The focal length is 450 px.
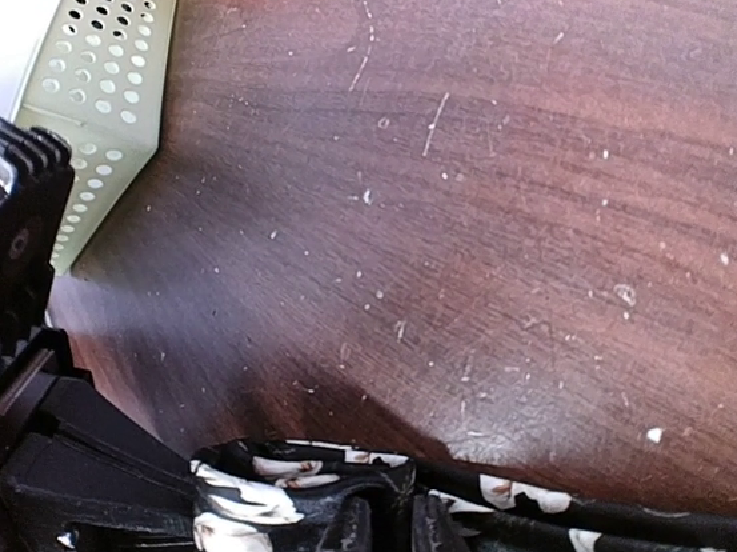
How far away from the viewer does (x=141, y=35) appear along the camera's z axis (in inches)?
8.97

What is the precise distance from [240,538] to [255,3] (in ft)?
0.717

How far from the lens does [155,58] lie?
0.233m

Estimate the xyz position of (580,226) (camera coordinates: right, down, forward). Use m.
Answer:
(0.044, -0.010, 0.086)

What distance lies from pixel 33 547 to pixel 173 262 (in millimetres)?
134

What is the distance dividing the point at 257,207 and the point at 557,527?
133 millimetres

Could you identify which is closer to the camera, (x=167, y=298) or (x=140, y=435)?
(x=140, y=435)

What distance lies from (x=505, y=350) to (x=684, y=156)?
56mm

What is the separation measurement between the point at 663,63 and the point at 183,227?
18.7 centimetres

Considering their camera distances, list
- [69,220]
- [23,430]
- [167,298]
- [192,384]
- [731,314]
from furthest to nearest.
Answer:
[69,220] > [167,298] > [192,384] > [23,430] > [731,314]

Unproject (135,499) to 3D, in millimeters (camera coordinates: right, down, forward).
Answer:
(-60, 57, 96)

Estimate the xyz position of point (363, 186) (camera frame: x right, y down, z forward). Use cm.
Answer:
(-0.2, -2.5, 12.5)

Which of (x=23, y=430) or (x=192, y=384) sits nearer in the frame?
(x=23, y=430)

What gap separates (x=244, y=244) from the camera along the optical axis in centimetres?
15.7

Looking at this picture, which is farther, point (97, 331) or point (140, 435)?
point (97, 331)

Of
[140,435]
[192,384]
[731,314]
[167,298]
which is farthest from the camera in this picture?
[167,298]

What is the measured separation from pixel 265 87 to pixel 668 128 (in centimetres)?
14.4

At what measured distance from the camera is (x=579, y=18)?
0.294 ft

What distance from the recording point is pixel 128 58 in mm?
215

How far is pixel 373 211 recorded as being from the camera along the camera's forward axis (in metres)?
0.121

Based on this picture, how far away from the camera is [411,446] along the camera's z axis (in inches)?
4.08

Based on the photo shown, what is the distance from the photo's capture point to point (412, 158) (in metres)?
0.116

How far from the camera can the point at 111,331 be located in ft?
0.772
